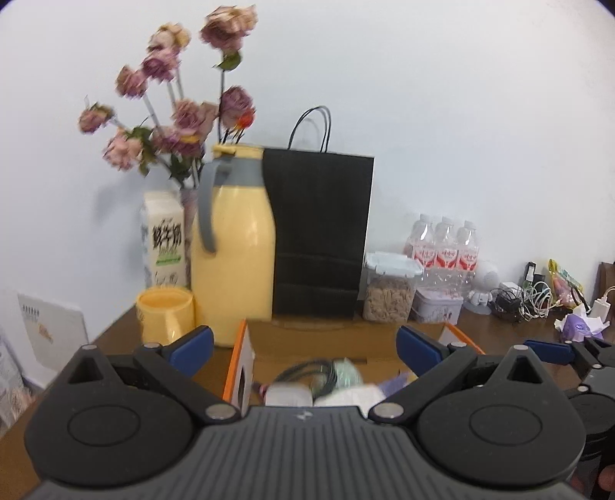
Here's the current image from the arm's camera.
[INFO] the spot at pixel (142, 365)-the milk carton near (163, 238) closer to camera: the spot at pixel (142, 365)
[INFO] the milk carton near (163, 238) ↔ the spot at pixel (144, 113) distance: 375 millimeters
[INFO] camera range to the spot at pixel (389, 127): 601 millimeters
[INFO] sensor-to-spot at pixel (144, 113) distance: 577 millimeters
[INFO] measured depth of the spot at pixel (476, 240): 636 millimeters
